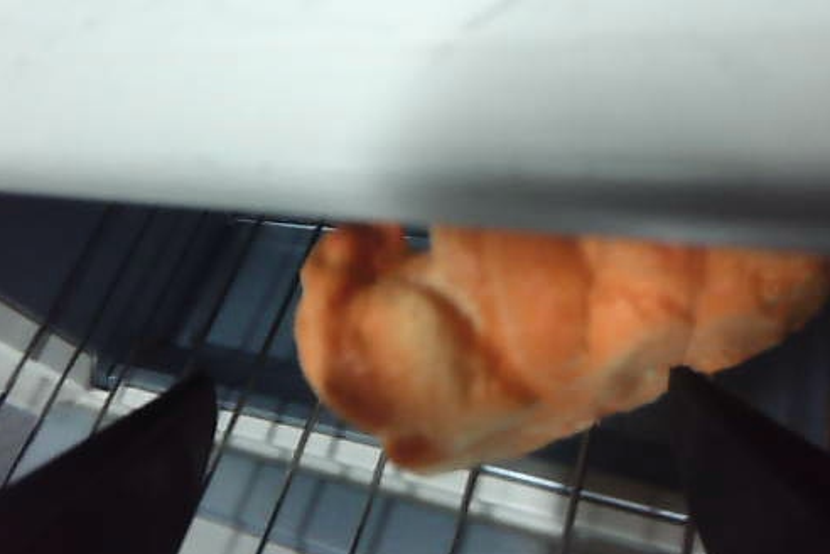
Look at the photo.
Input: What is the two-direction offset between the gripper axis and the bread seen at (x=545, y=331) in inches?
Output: right 0.7, up 0.1
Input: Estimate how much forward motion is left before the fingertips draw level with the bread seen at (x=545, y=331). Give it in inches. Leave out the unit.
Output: 0.6
